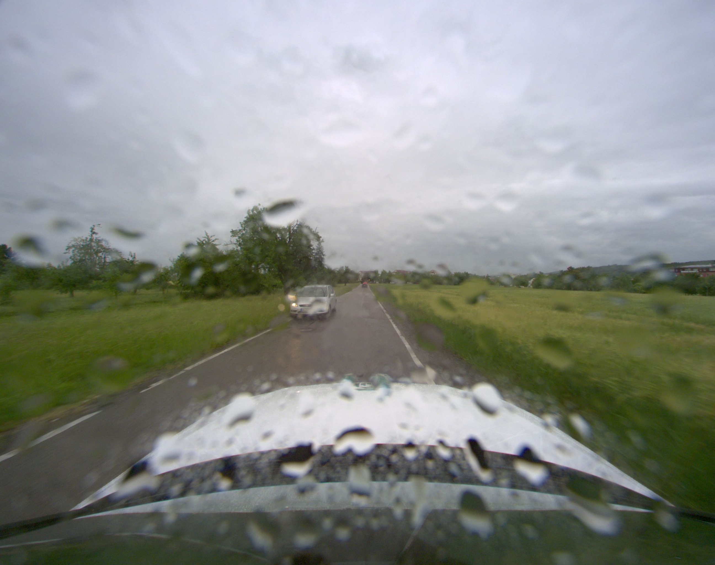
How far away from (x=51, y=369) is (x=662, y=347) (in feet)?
35.0

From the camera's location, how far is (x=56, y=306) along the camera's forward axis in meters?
19.7

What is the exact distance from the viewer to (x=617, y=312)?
11335mm

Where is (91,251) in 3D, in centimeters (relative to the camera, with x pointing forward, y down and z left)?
(2649, -286, 2684)

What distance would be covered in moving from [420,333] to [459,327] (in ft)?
4.93

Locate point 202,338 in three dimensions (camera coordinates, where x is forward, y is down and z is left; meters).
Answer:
(7.09, 1.49, 4.24)

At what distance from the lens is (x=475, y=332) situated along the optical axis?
6124 millimetres

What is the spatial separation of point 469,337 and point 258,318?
7.11m

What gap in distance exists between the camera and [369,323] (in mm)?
10082

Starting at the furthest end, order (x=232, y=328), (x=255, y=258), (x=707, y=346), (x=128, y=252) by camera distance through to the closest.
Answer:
(x=128, y=252), (x=255, y=258), (x=232, y=328), (x=707, y=346)

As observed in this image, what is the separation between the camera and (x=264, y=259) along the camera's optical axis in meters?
24.5

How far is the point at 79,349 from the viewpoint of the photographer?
18.7 ft

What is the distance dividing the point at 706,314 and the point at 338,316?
44.9ft

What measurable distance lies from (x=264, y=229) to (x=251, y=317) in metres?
19.3

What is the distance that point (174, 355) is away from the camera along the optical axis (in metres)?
5.66

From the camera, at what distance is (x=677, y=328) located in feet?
25.0

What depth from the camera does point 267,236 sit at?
78.2ft

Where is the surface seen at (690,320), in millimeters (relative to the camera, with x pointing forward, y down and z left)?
(8782, 1279, -10778)

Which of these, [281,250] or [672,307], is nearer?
[672,307]

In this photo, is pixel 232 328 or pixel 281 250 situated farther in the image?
pixel 281 250

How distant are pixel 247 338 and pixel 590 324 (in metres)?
9.79

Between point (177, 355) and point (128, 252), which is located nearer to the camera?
point (177, 355)

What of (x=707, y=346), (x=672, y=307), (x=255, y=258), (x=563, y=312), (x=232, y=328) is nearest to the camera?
(x=707, y=346)
